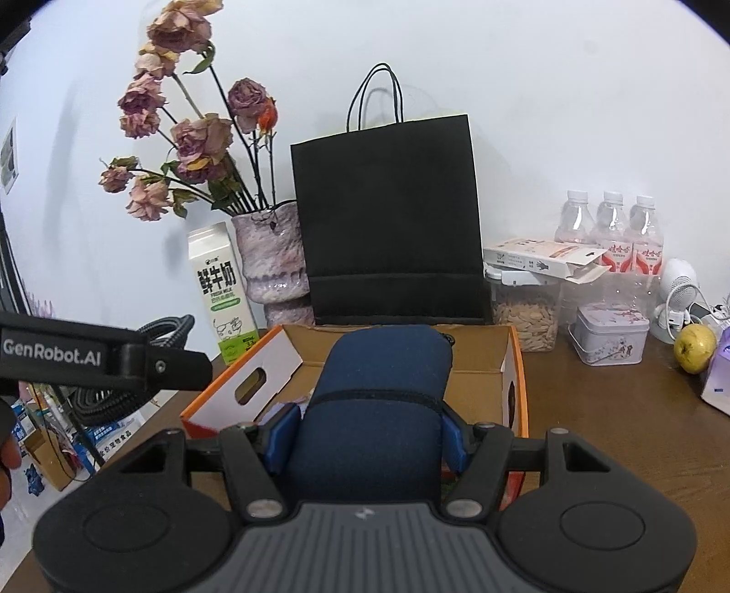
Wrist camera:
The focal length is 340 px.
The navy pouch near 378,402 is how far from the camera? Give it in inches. 4.8
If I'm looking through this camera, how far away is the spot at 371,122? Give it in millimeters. 466
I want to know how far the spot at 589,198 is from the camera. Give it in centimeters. 41.2
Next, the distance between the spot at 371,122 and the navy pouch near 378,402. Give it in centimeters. 49.4
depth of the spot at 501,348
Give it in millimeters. 403
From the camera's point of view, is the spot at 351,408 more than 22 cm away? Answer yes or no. no
